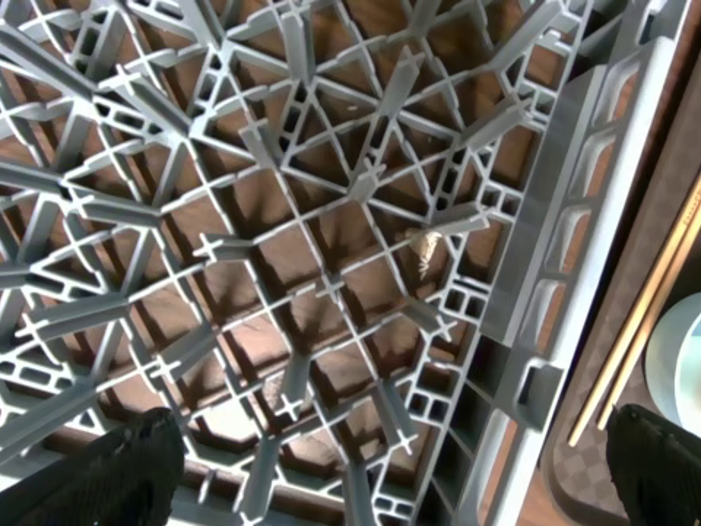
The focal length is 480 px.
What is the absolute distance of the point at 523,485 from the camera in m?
0.207

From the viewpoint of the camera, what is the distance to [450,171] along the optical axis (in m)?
0.294

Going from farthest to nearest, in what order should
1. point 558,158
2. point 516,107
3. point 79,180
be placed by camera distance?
point 79,180, point 558,158, point 516,107

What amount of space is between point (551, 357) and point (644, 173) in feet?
0.597

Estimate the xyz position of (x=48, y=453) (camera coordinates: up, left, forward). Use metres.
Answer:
(-0.111, 0.175, 0.290)

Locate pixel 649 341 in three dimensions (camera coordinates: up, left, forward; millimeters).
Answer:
(-54, -207, 310)

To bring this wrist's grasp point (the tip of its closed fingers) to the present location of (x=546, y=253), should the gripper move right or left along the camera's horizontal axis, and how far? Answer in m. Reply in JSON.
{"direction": "right", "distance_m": 0.098}

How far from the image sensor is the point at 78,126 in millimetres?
279

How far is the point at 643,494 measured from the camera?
80 millimetres

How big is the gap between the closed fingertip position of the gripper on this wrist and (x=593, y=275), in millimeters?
155

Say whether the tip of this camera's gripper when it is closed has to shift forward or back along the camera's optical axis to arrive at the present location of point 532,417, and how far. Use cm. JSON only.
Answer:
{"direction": "forward", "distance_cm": 12.2}

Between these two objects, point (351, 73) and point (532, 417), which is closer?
point (532, 417)

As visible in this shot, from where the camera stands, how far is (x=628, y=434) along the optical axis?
8.5 cm

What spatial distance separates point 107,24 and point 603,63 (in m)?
0.285

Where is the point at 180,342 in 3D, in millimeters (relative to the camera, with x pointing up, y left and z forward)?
(-37, 79, 230)

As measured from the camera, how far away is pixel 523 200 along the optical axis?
0.290 meters

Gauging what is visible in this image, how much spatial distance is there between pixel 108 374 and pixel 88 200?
0.133 metres

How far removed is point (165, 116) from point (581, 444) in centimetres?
32.5

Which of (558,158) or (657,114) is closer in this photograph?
(558,158)

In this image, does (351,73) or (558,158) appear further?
(351,73)

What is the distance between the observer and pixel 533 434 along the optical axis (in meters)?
0.206

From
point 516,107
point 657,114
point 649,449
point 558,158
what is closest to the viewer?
point 649,449

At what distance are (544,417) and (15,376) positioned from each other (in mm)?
282

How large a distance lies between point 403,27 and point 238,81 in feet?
0.350

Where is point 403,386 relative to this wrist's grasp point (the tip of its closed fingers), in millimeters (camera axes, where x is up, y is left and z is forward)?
(-44, -27, 204)

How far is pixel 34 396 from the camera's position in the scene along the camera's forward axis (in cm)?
28.7

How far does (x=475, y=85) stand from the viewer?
0.295 m
